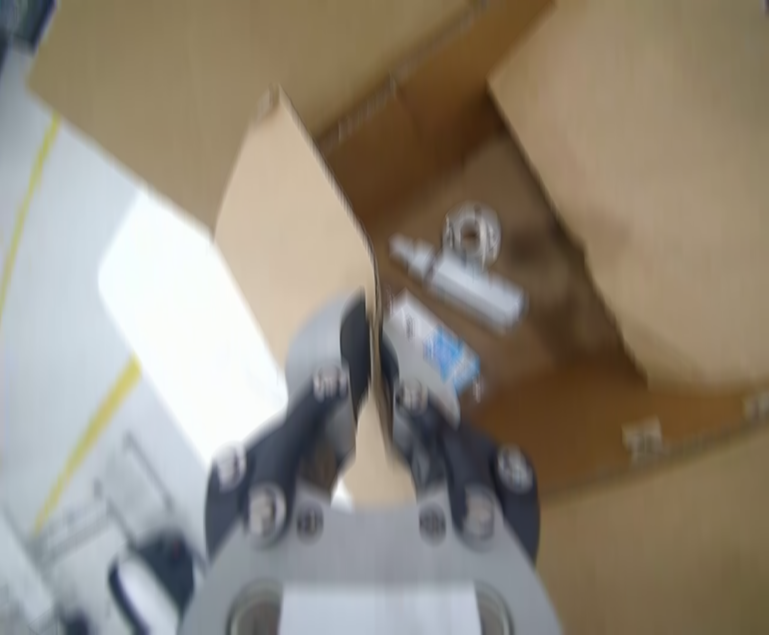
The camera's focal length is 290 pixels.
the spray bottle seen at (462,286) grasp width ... 3.9 cm
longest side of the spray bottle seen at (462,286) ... 13.9 cm
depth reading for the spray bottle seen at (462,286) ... 26.6 cm
